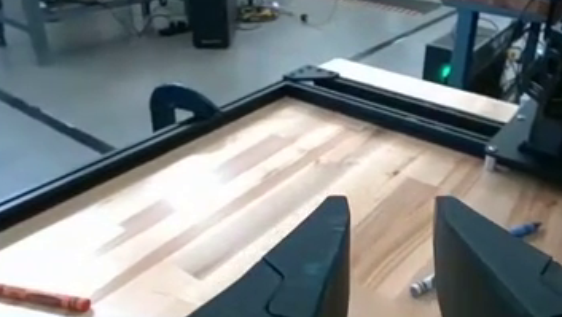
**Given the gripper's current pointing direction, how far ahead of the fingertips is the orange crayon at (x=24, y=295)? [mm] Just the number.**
219

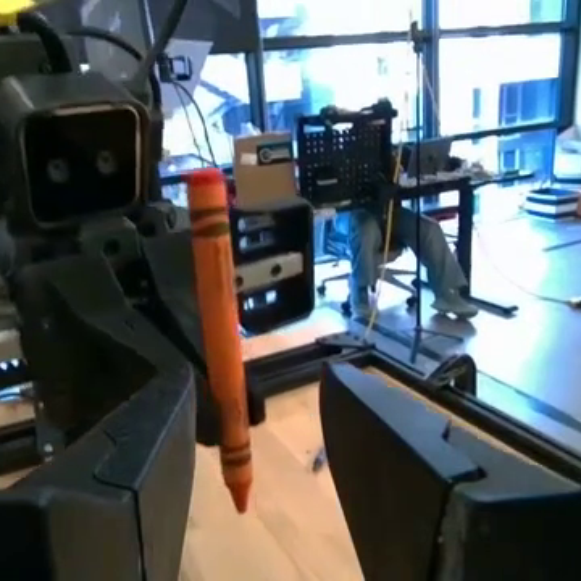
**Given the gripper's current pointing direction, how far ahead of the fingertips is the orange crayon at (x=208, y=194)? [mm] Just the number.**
17

